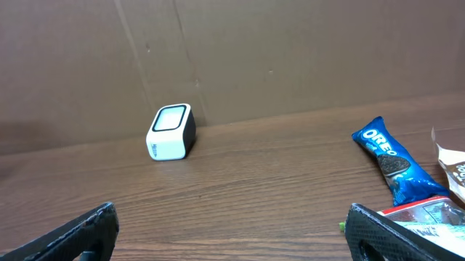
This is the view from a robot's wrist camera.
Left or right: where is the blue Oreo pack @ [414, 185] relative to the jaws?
right
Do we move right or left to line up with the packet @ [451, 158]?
right
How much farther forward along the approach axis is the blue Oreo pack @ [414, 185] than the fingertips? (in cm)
16.2 cm
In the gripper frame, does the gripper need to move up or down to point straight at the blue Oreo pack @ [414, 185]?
down
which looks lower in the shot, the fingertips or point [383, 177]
the fingertips
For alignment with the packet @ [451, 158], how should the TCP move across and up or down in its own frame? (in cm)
right: 29.7 cm and down: 9.5 cm
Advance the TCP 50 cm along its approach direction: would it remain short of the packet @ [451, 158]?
no
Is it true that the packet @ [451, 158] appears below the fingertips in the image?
no
